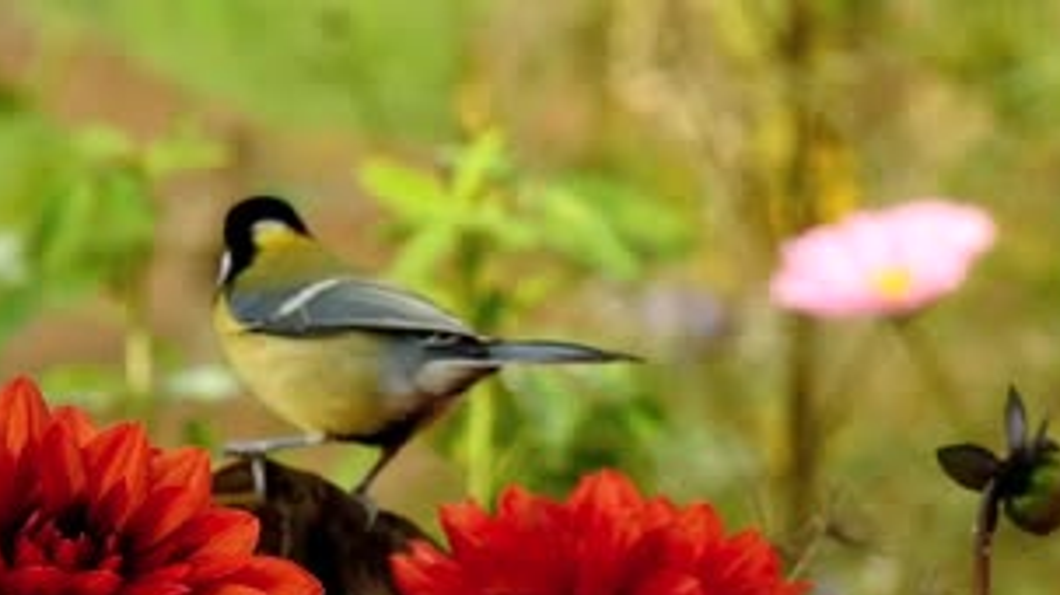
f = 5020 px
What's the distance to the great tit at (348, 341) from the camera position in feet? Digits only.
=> 4.8
